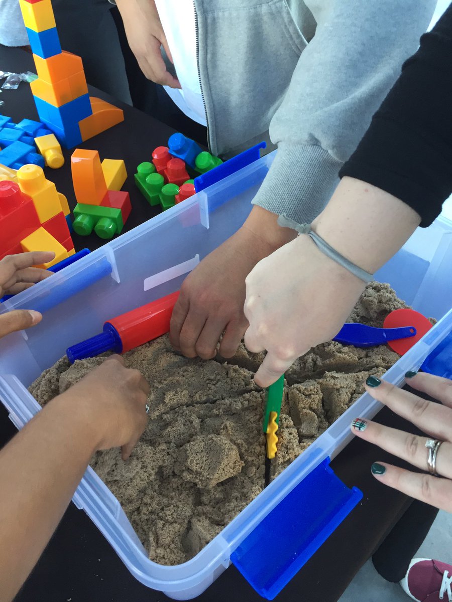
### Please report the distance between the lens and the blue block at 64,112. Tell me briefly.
Around 96.2 cm.

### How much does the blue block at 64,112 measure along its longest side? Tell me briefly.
Approximately 7.9 cm.

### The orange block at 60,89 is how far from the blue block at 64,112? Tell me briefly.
Approximately 3.6 cm.

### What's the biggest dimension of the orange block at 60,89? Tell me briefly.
8.1 cm or so.

